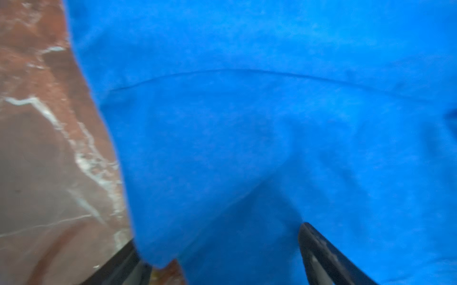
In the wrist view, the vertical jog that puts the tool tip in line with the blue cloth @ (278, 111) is 6.2 cm up.
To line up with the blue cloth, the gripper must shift right.
